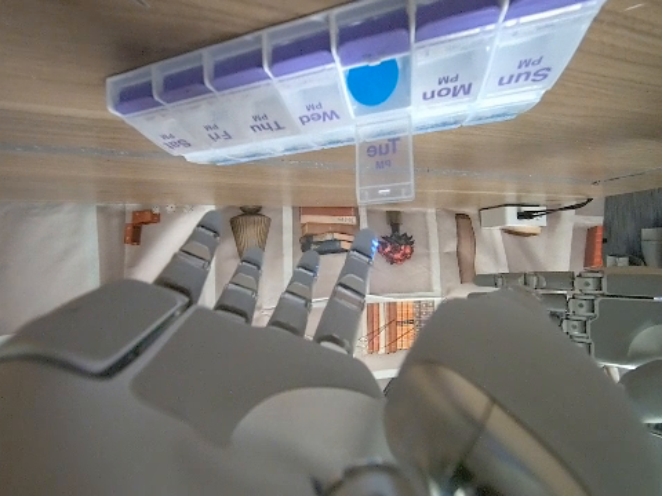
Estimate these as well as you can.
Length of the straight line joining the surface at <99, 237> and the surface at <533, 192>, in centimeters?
About 77.3 cm.
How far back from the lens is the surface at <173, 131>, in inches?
About 7.0 in from the camera.
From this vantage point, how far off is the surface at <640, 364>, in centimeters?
The surface at <640, 364> sits about 29.7 cm away.
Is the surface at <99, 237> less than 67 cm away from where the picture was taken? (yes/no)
yes
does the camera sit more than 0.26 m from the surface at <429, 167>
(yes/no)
yes
